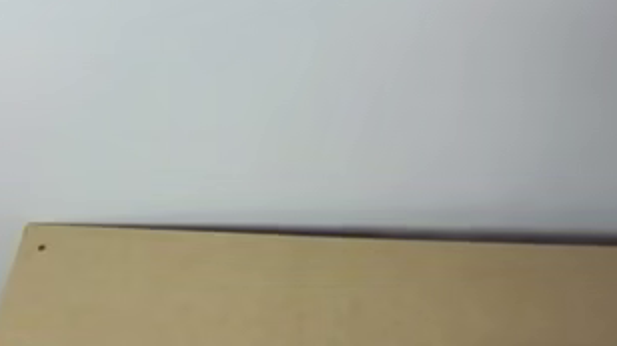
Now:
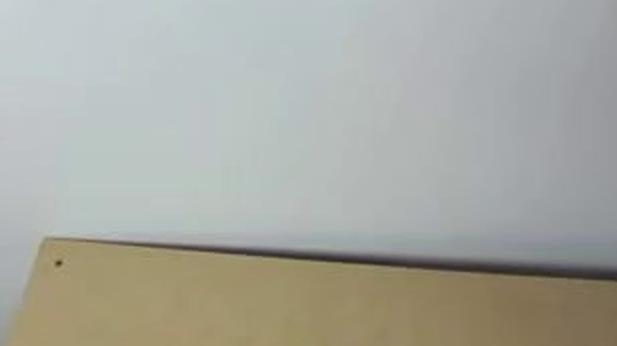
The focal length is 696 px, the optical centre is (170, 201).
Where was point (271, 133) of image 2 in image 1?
[238, 107]
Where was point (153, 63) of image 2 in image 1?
[115, 43]
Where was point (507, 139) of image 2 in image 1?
[479, 103]
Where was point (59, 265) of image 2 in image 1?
[41, 249]
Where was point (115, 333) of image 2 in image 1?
[96, 312]
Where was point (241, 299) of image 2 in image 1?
[221, 274]
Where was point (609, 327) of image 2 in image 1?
[599, 293]
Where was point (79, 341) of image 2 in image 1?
[61, 321]
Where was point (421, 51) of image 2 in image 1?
[381, 17]
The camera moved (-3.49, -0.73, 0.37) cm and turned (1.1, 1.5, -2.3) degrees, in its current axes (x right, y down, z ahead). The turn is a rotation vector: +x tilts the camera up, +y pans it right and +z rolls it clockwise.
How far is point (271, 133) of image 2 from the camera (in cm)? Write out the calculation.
In image 1: (238, 107)
Lens distortion: small
Without the rotation = (238, 107) rotated by (-1.1, -1.5, 2.3) degrees = (223, 123)
Parallax in x = 223 - 271 = -48 px
Pixels from centre = 223 - 170 = 53 px
Depth = (focal length * move right - pixels from centre * move ahead) / parallax = (696 * (-3.49) - 53 * 0.37) / (-48) = (-2429.04 - 19.61) / (-48) = -2448.65 / (-48) = 51.0 cm
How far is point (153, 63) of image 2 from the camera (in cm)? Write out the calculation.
In image 1: (115, 43)
Lens distortion: small
Without the rotation = (115, 43) rotated by (-1.1, -1.5, 2.3) degrees = (103, 54)
Parallax in x = 103 - 153 = -50 px
Pixels from centre = 103 - 170 = -67 px
Depth = (focal length * move right - pixels from centre * move ahead) / parallax = (696 * (-3.49) - (-67) * 0.37) / (-50) = (-2429.04 - (-24.79)) / (-50) = -2404.25 / (-50) = 48.1 cm
